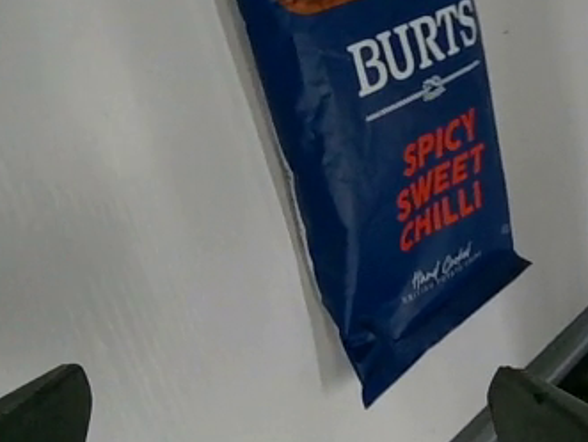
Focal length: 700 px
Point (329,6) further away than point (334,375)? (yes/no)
No

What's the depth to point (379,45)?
26 centimeters

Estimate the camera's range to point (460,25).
29 centimeters

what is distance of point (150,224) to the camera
22 centimeters

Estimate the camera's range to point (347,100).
25 centimeters

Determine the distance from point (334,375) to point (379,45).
13 centimeters

